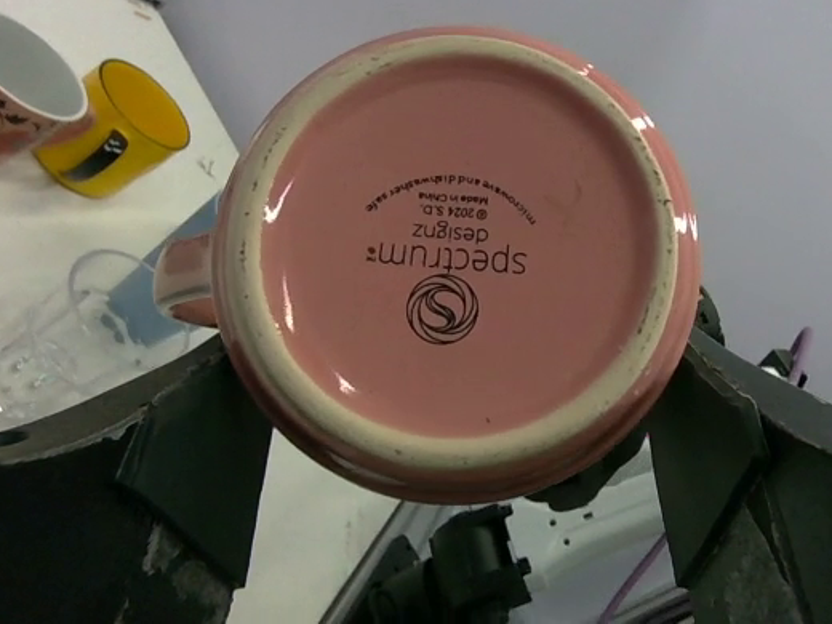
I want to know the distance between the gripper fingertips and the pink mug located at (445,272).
0.052 m, roughly.

